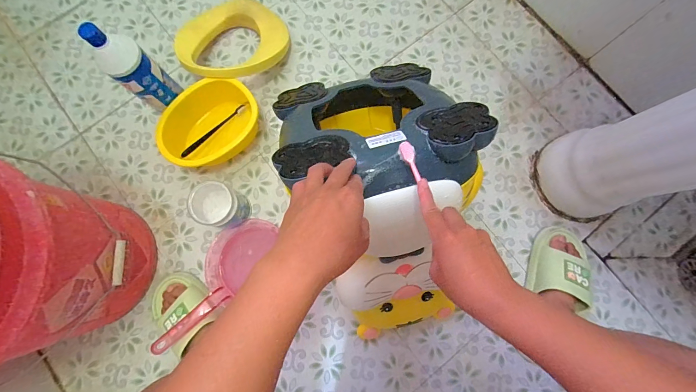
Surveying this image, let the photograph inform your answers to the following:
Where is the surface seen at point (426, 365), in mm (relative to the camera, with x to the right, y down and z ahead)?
(163, 350, 657)

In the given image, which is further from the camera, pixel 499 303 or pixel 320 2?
pixel 320 2

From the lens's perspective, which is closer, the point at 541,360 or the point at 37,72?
the point at 541,360

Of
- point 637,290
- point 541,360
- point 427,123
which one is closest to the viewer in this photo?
point 541,360

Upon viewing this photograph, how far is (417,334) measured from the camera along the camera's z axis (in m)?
0.668

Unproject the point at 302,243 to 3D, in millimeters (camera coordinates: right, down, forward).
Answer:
(-34, 36, 243)

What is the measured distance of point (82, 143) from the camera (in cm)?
74.4

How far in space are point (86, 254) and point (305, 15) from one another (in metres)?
0.701

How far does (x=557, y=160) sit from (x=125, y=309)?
952 mm

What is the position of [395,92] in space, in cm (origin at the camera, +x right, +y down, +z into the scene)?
(8.7, -18.8, 57.3)

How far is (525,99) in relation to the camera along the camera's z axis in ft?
2.533

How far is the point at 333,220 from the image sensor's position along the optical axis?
0.852ft

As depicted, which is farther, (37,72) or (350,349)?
(37,72)

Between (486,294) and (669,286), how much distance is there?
72.9cm

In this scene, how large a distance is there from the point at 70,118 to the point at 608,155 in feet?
3.749

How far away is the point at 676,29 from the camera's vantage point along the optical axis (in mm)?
604

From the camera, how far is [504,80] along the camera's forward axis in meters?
0.780

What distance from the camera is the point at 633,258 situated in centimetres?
70.7

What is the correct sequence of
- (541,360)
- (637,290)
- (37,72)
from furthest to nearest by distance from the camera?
(37,72) > (637,290) > (541,360)

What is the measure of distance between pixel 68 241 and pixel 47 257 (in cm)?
4.6

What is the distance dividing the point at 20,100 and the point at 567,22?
1325 millimetres

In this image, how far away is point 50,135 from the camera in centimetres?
74.6

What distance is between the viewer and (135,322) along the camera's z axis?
0.673m
